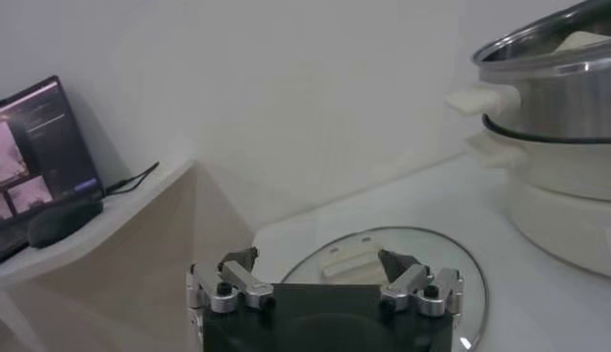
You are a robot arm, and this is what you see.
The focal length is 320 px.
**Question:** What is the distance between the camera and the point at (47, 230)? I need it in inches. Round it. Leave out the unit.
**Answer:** 16

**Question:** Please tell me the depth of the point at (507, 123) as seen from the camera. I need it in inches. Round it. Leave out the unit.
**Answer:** 12

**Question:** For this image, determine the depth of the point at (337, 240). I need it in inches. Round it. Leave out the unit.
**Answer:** 21

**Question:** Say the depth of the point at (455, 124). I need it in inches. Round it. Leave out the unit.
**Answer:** 24

